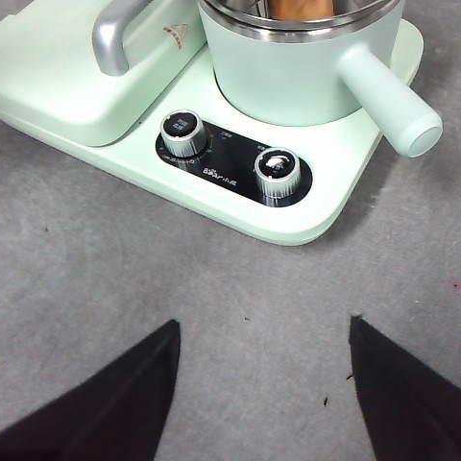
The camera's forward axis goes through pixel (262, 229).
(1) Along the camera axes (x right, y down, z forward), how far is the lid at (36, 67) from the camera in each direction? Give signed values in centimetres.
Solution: (-18.9, -13.5, 36.3)
